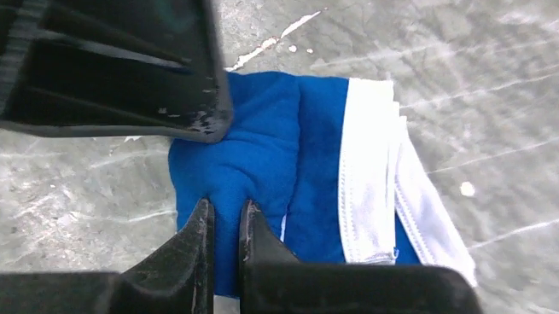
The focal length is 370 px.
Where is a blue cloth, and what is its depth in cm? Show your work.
Position in the image: (271, 165)
Opposite edges: (173, 182), (337, 185)
Size in pixels = √((337 - 173)² + (185 - 182)²) = 164 px
Real size ≈ 6.7 cm
Depth = focal length · real size / size in pixels = 370 · 6.7 / 164 = 15.1 cm
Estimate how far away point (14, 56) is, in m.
0.071
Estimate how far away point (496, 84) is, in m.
0.194
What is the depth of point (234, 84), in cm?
15.6
